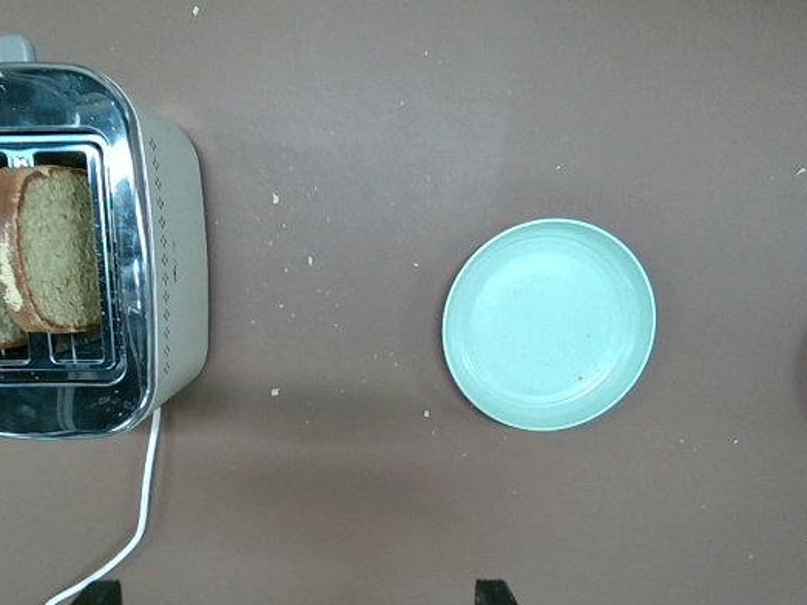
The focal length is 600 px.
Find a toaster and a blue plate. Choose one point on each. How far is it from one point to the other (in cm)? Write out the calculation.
Toaster: pixel (16, 111), depth ~ 37.3 cm
Blue plate: pixel (551, 304), depth ~ 56.5 cm
Offset in the image plane ~ 41.7 cm
Depth offset = 56.5 - 37.3 = 19.2 cm
Total distance = sqrt(offset in the image plane**2 + depth offset**2) = sqrt(41.7**2 + 19.2**2) = 45.9 cm
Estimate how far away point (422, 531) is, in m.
0.616
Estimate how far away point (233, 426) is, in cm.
59.8
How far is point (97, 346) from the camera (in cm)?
41.3
